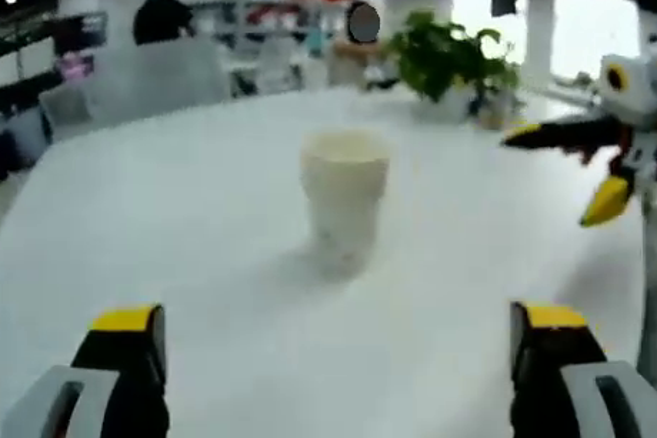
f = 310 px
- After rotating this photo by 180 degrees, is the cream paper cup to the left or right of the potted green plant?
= right
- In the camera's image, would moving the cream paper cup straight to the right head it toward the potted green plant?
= yes
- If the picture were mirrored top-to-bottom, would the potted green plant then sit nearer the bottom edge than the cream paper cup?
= yes
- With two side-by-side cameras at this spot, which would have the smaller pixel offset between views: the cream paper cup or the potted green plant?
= the potted green plant
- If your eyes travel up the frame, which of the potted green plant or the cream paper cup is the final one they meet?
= the potted green plant
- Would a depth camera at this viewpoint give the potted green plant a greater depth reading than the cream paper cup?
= yes
